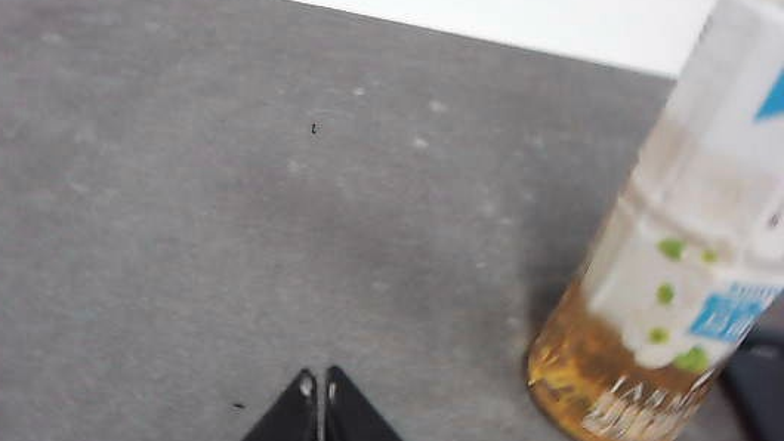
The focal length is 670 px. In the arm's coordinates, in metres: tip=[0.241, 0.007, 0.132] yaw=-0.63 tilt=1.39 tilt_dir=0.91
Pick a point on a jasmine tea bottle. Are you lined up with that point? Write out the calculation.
Jasmine tea bottle: at (672, 255)
Going straight down, the gripper lands: below the image
Offset right in the image ≈ 0.120 m
Offset up in the image ≈ 0.097 m
Image right, in the arm's axes = (cos(yaw), sin(yaw)) = (cos(-0.63), sin(-0.63)) = (0.808, -0.589)
Image up, in the arm's axes = (-sin(yaw), cos(yaw)) = (0.589, 0.808)
Move = offset right · image right + offset up · image up = 0.120 · (0.808, -0.589) + 0.097 · (0.589, 0.808) = (0.154, 0.008) m
Goal = tip + move = (0.241, 0.007) + (0.154, 0.008) = (0.395, 0.015) m
Distance to move = √(0.154² + 0.008²) = 0.154 m
Lined up (within 0.02 m)? 0.154 ≥ 0.02, so no
